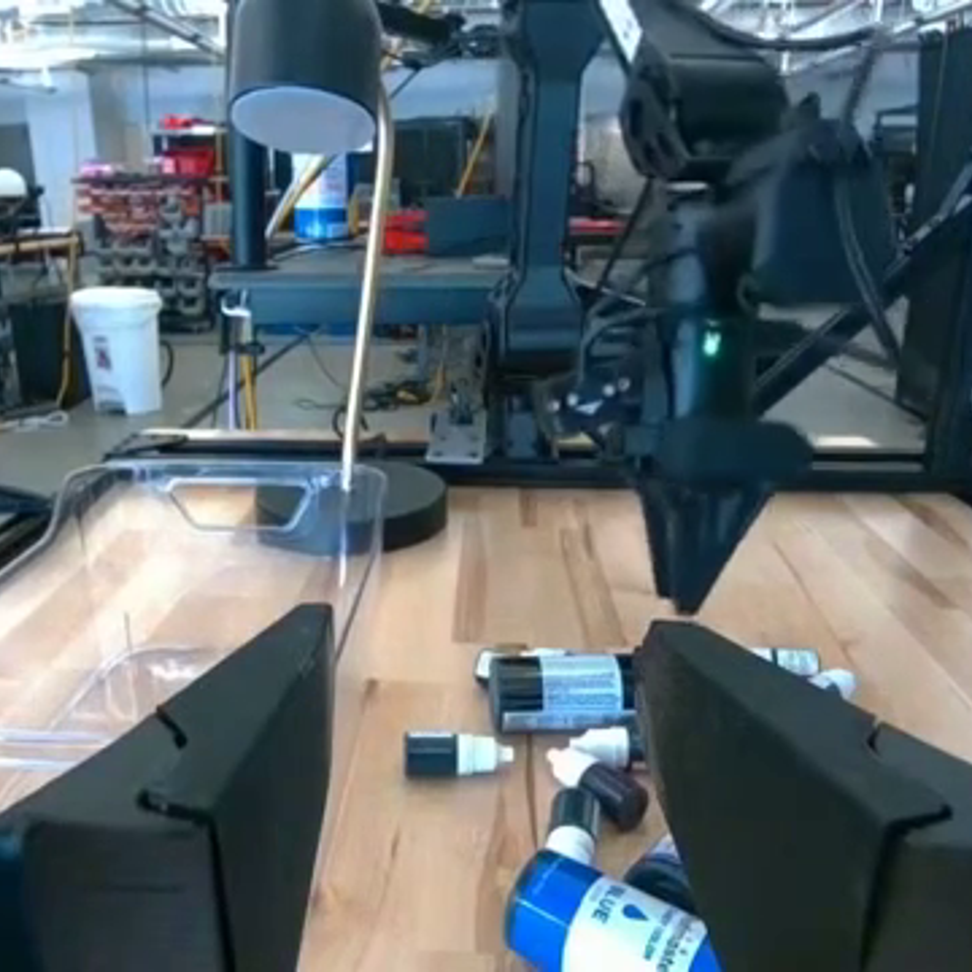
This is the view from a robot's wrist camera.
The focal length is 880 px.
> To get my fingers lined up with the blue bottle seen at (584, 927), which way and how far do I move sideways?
Right: 0.040m
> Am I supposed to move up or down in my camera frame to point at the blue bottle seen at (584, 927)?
Down
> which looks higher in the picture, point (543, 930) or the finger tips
The finger tips
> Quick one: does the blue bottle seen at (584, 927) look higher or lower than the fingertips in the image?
Lower
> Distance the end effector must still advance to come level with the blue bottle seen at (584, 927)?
About 0.104m
